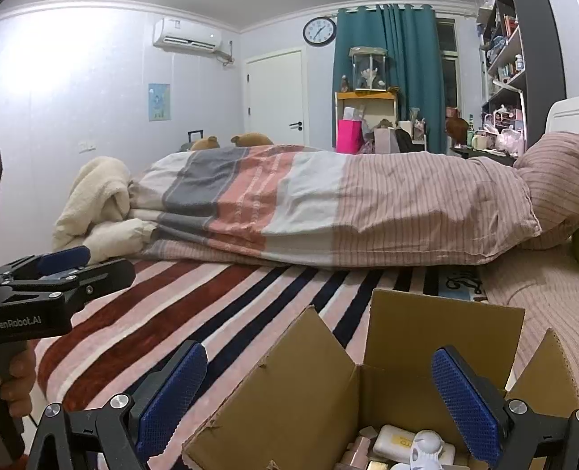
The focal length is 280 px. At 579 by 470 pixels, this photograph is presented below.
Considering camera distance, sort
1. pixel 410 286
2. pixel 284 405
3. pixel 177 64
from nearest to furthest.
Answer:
pixel 284 405 → pixel 410 286 → pixel 177 64

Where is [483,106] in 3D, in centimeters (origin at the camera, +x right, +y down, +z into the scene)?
(188.3, -138.5, 205.8)

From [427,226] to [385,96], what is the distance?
2.455m

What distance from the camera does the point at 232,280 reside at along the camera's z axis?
599 millimetres

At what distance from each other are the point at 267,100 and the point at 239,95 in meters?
0.412

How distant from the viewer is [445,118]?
2333 millimetres

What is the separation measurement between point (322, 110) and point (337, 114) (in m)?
0.339

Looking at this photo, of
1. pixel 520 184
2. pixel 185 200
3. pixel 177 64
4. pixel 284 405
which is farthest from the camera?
pixel 177 64

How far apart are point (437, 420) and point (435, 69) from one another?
9.954ft

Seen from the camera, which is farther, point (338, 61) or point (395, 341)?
point (338, 61)

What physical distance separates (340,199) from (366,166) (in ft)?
0.506

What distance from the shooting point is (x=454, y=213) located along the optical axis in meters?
0.456

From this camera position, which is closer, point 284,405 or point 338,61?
point 284,405

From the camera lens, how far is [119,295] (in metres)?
0.537

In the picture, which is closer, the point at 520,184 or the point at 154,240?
the point at 520,184

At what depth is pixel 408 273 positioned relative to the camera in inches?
22.66

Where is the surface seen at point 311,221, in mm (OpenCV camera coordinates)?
(46, -30, 593)

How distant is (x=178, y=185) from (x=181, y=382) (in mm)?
782

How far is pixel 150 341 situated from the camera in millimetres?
398

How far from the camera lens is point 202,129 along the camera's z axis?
287.6cm

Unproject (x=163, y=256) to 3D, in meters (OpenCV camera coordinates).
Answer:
(-0.349, 0.052, 0.708)

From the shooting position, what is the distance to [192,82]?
264.4 cm

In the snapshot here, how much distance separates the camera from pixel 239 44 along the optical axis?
3.092m
